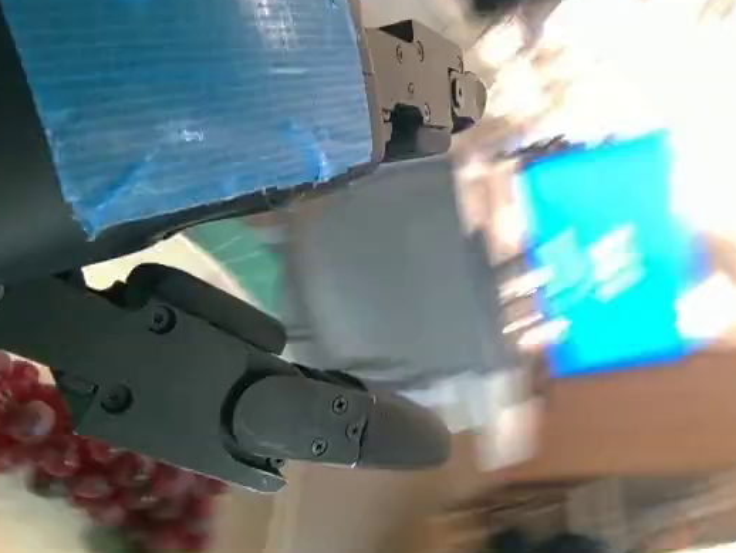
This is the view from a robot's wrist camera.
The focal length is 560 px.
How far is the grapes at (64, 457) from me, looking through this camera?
24.1 centimeters
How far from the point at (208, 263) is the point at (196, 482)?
13.1 centimeters
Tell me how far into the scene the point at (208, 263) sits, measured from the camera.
34.9 centimeters
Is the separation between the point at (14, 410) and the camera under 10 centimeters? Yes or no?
no
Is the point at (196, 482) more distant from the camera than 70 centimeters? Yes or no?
no
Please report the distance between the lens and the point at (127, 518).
28.4 centimeters
